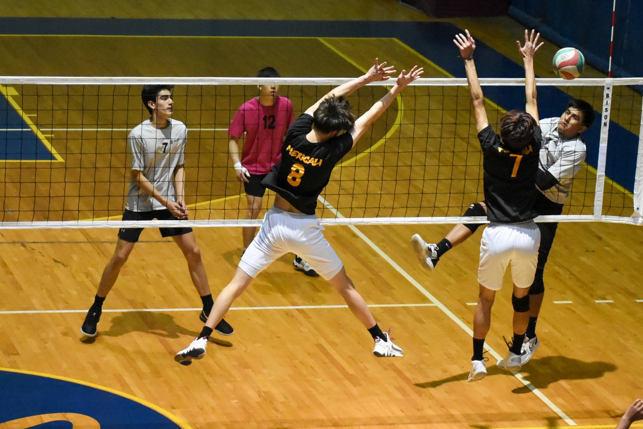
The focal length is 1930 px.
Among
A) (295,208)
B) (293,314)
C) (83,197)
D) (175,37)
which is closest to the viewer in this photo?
(295,208)

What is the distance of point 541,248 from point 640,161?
1.13m

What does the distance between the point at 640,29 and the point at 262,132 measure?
1516 centimetres

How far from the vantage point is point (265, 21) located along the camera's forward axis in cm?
4110

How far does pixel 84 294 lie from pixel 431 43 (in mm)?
19666

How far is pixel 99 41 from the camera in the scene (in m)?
36.8

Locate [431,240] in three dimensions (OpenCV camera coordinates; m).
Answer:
(1.29, 0.30, 22.54)

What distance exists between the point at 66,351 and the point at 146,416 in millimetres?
2050

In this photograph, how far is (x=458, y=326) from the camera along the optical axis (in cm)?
1892

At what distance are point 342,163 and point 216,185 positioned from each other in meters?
2.16

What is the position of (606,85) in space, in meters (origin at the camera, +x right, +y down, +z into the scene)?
(2.39, -1.08, 16.15)

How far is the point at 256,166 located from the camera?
19.8m

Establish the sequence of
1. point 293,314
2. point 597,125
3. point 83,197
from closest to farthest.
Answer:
point 293,314
point 83,197
point 597,125

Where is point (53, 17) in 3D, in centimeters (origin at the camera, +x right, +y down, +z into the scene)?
(-554, -407, 3983)

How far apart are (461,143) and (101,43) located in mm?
10337

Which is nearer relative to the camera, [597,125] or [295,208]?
[295,208]

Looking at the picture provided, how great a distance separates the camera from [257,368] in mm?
17047

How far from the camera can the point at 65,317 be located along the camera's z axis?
18.5 meters

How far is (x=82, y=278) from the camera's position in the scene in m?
20.1

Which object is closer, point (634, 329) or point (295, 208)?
point (295, 208)

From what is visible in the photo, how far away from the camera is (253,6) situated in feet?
141

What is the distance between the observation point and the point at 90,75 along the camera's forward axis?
107 ft

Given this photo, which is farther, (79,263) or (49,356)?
(79,263)
